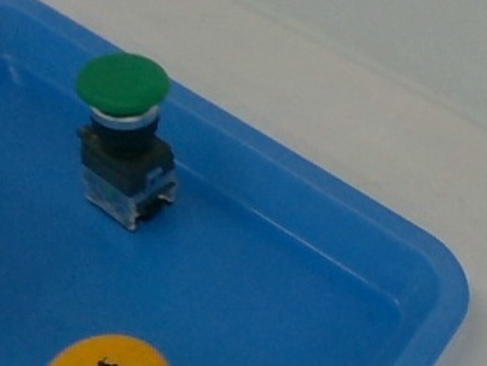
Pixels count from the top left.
A gripper closing on the green button at 119,83 needs an opening of about 3.6 centimetres.
In camera coordinates, the green button at 119,83 has a depth of 28.4 centimetres.
